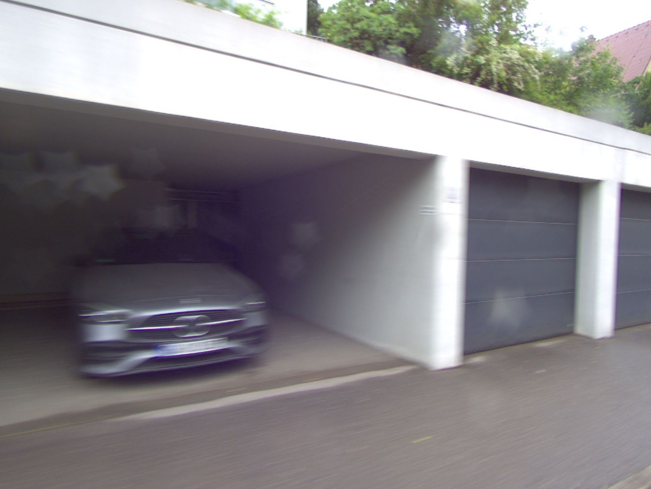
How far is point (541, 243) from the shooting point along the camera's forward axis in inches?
239

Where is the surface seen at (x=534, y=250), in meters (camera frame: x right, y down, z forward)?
(2.94, 0.08, 5.96)

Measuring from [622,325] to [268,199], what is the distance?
6.54 metres

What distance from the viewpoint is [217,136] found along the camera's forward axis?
4.72 meters

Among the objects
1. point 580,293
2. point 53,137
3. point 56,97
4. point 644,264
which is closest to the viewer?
point 56,97

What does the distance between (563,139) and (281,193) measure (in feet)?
14.3

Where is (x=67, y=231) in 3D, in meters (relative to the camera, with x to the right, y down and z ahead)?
(-4.68, -0.23, 7.31)

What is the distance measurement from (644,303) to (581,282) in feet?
8.31

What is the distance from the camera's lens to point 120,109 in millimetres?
2937

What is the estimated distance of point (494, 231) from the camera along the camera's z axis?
215 inches

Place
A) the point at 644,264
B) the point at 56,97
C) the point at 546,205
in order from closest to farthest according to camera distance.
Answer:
the point at 56,97 < the point at 546,205 < the point at 644,264

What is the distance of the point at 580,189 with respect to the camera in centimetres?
645

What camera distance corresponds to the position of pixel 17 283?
6952 mm

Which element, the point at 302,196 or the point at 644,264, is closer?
the point at 302,196

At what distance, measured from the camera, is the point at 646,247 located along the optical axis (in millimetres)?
7837

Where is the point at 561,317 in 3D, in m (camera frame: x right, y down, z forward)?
(3.59, 1.08, 6.47)

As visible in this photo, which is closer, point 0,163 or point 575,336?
point 575,336

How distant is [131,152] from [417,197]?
154 inches

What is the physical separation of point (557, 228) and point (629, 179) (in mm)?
1804

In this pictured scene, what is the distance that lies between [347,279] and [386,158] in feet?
5.59

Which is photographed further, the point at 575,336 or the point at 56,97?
the point at 575,336

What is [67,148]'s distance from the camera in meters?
5.38

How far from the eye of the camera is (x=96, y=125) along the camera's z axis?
4214 millimetres
